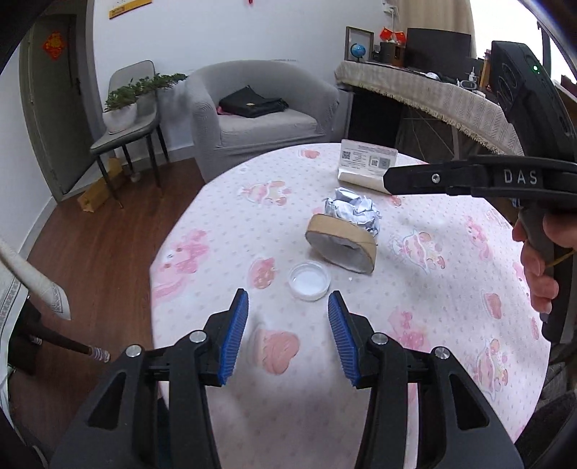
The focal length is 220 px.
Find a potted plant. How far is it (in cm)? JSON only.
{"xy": [126, 112], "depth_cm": 81.6}
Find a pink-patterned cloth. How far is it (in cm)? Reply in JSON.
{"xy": [415, 325], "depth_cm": 13.8}
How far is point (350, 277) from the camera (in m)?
0.17
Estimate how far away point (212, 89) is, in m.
1.01
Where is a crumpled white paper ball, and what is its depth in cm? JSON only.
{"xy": [355, 209], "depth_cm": 16.8}
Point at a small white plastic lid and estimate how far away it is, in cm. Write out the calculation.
Position in the image: (309, 280)
Edge pixels: (290, 289), (329, 273)
Apparent span = √((329 − 290)² + (289 − 273)²) = 42 px
Actual span ≈ 3.3 cm
Distance = focal length × actual span / apparent span = 220 × 3.3 / 42 = 17.3 cm
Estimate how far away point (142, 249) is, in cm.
85.7
